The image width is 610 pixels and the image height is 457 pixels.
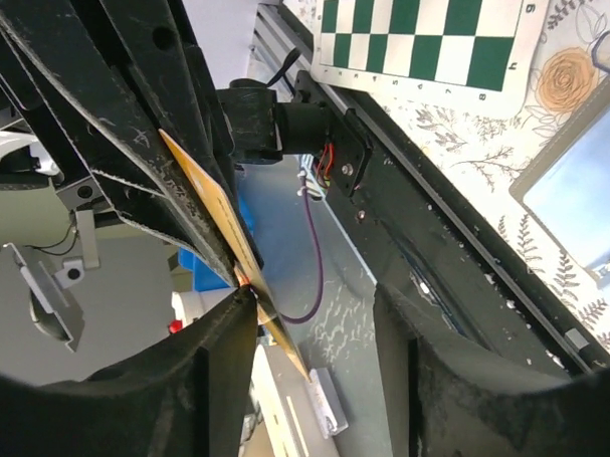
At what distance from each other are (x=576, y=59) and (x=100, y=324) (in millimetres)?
2479

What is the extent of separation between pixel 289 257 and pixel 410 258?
302mm

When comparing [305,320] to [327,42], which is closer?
[327,42]

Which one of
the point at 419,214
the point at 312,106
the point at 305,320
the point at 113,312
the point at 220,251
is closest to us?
the point at 220,251

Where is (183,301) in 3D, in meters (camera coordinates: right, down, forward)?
(-0.208, 0.126, 0.747)

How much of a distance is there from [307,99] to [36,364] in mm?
2156

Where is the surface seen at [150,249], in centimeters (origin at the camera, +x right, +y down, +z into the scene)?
(-96.1, 13.2, 272.6)

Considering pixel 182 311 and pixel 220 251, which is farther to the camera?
pixel 182 311

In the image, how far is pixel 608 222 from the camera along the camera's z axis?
0.247 meters

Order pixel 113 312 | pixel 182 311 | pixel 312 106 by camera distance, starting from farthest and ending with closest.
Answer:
1. pixel 113 312
2. pixel 182 311
3. pixel 312 106

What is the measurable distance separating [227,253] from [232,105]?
0.358 m

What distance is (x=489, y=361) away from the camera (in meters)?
0.079

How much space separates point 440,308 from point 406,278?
54mm

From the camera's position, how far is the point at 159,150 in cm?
13.8

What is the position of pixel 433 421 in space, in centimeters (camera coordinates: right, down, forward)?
(2.0, 3.0, 6.6)

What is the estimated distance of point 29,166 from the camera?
18.30 inches

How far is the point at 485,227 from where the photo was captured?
34.4cm

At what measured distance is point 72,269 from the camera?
0.872 metres

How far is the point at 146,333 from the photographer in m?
2.360

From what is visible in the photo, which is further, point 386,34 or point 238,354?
point 386,34

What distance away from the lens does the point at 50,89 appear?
15.1 cm

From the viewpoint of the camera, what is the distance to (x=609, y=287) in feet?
0.816

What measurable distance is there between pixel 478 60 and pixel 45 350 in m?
2.413
